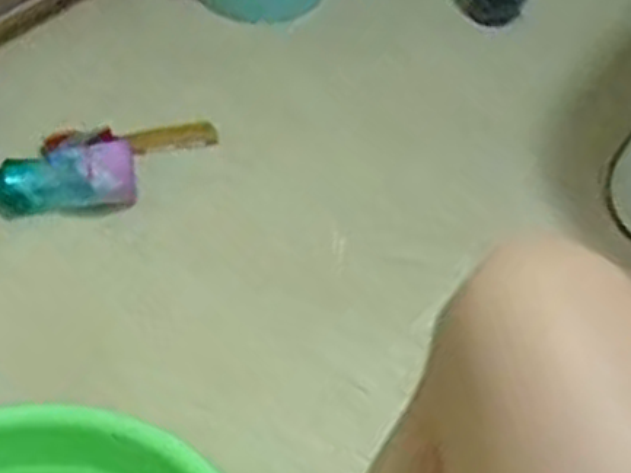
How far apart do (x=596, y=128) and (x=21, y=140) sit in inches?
26.41

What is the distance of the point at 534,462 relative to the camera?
0.470 m

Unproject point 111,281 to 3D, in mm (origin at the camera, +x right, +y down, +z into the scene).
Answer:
(-215, 48, 1120)

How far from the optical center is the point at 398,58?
140.5 centimetres

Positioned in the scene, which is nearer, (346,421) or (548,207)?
(346,421)

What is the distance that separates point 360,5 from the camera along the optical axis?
56.36 inches

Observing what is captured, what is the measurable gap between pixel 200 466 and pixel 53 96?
638 mm

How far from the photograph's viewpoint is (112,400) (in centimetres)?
103.0

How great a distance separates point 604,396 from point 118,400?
651 millimetres

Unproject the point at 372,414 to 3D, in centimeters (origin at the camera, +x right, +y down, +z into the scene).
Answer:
(5.2, 16.4, 101.7)

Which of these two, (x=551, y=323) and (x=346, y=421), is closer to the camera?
(x=551, y=323)

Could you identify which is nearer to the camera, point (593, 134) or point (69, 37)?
point (593, 134)

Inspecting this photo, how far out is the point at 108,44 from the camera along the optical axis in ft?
4.459

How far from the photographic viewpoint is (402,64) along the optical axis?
1.402 m

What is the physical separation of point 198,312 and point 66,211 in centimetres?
19.6

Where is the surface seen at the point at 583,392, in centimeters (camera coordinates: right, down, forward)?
(11.1, 6.5, 46.5)

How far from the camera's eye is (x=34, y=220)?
1.156 meters

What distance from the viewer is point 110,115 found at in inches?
53.07

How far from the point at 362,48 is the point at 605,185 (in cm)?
38.4

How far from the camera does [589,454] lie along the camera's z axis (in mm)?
460

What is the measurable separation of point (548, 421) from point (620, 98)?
0.733 metres

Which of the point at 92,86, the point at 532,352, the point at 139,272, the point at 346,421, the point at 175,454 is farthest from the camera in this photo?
the point at 92,86

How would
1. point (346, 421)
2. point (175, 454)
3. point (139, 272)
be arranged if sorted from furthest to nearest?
1. point (139, 272)
2. point (346, 421)
3. point (175, 454)
